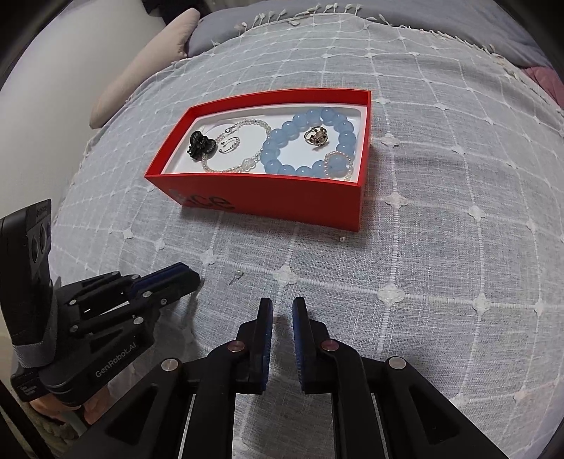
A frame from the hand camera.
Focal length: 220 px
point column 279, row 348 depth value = 5.4in.
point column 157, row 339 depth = 6.6in.
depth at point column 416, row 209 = 5.4in.
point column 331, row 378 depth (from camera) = 2.6in.
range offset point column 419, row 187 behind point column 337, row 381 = 3.1in.
